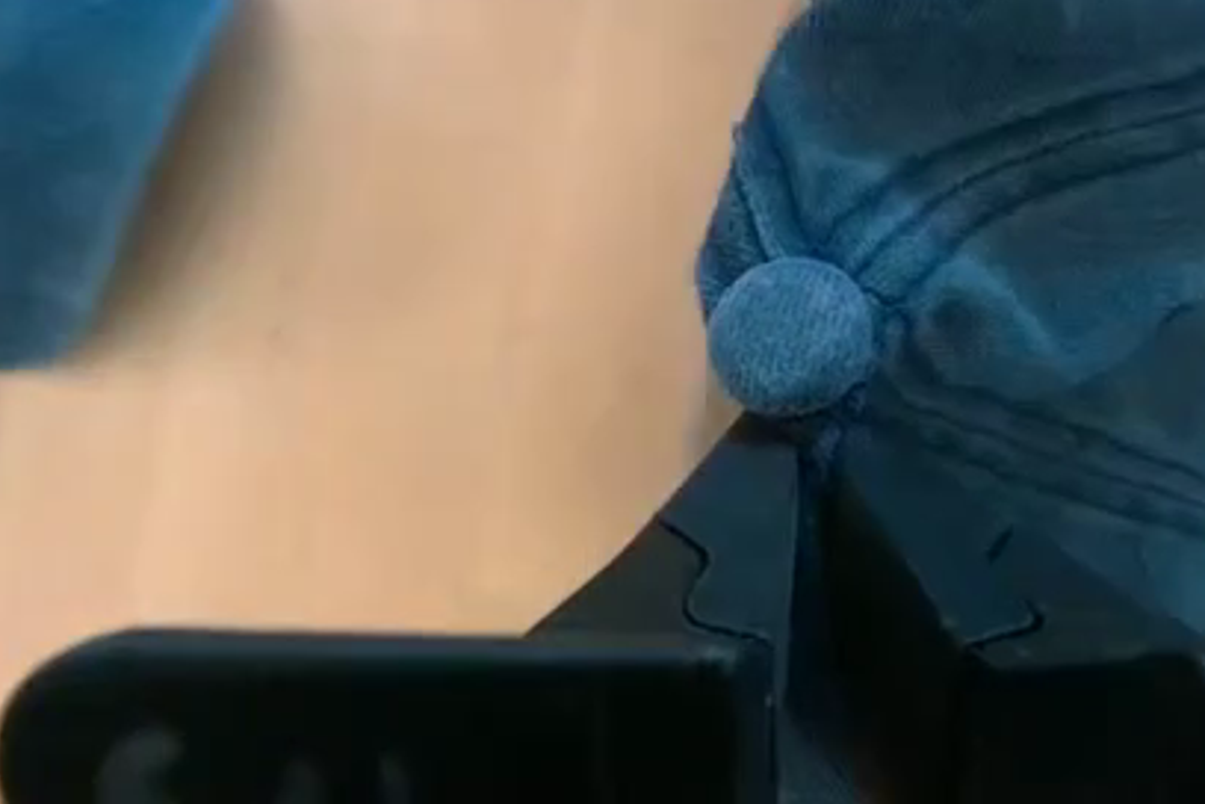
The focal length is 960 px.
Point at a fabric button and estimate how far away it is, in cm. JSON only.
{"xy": [792, 338], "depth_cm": 9.6}
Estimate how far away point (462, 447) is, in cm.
26.6
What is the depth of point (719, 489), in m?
0.080
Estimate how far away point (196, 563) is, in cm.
26.1
